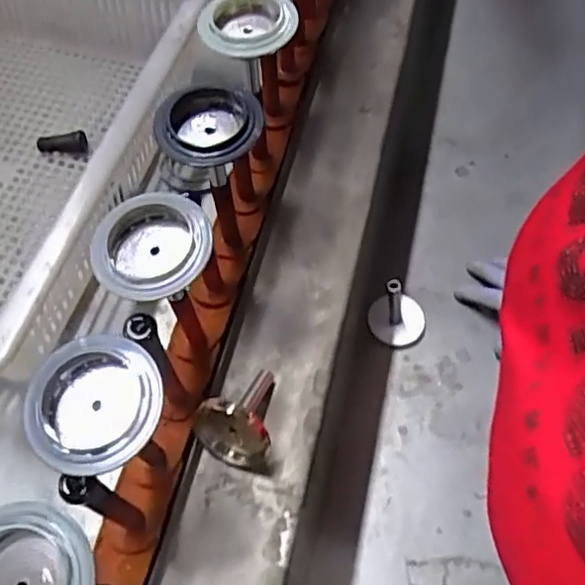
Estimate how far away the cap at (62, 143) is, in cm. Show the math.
Endpoints: (36, 144), (88, 142)
True size ≈ 5.8 cm
Size in the image = √((88 − 36)² + (144 − 142)²) = 52 px
Focal length ≈ 650 px
Depth = focal length × true size / size in the image = 650 × 5.8 / 52 = 72.5 cm
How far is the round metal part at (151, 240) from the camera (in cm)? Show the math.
Endpoints: (89, 247), (213, 247)
True size ≈ 8.4 cm
Size in the image = 213 − 89 = 124 px
Depth = focal length × true size / size in the image = 650 × 8.4 / 124 = 44.0 cm
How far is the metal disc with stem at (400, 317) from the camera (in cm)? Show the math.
Endpoints: (378, 298), (415, 344)
True size ≈ 6.7 cm
Size in the image = √((415 − 378)² + (344 − 298)²) = 59 px
Depth = focal length × true size / size in the image = 650 × 6.7 / 59 = 73.8 cm
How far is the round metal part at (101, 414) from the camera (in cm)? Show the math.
Endpoints: (93, 335), (93, 476)
True size ≈ 8.4 cm
Size in the image = 476 − 335 = 141 px
Depth = focal length × true size / size in the image = 650 × 8.4 / 141 = 38.7 cm
